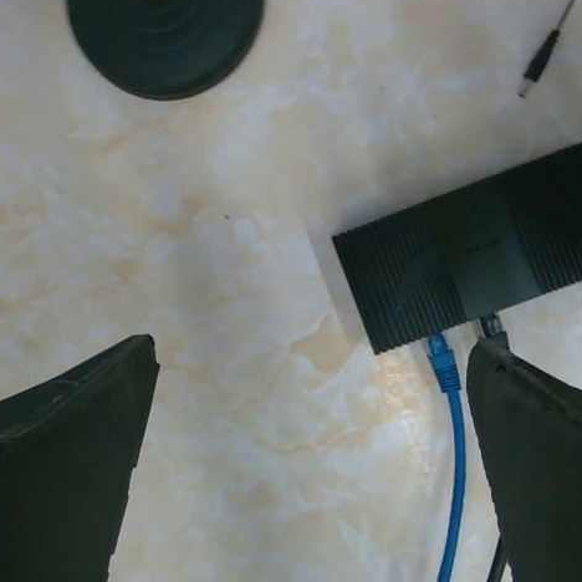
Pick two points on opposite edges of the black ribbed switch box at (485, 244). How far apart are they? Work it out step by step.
Physical size: about 6.3 cm
Edge pixels: (464, 187), (508, 306)
Apparent size = sqrt((508 - 464)^2 + (306 - 187)^2) = 127 px
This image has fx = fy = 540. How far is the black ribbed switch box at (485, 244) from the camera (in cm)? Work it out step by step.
Depth = focal length * physical size / apparent size = 540 * 6.3 / 127 = 26.8 cm
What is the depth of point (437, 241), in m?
0.27
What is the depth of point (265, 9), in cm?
29.5
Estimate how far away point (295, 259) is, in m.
0.30
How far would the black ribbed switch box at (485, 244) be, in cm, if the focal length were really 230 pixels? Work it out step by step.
Depth = focal length * physical size / apparent size = 230 * 6.3 / 127 = 11.4 cm
